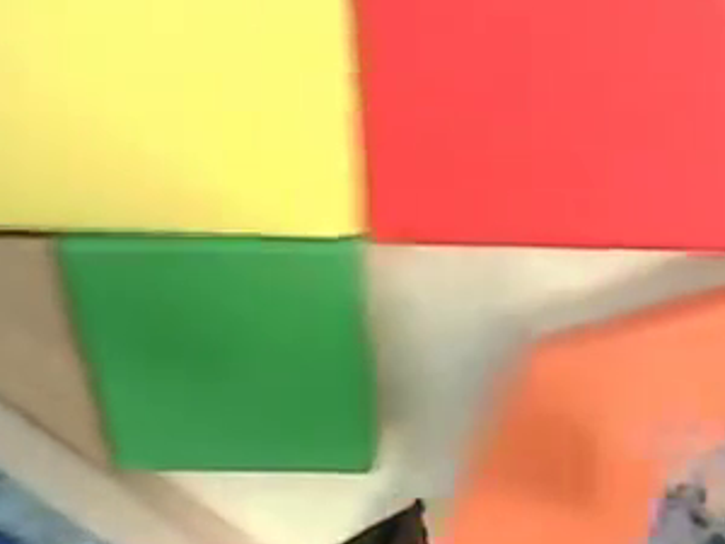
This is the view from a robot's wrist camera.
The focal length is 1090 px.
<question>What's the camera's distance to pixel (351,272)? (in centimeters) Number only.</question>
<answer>13.1</answer>
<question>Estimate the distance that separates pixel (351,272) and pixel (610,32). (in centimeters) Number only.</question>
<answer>4.0</answer>
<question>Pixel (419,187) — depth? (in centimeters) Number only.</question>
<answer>12.5</answer>
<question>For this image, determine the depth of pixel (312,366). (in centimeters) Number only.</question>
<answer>13.8</answer>
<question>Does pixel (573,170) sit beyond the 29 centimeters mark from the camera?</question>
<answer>No.</answer>
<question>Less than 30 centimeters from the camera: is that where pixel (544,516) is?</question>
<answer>Yes.</answer>
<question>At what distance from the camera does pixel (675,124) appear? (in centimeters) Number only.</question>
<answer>11.9</answer>
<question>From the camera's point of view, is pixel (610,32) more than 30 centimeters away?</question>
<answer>No.</answer>
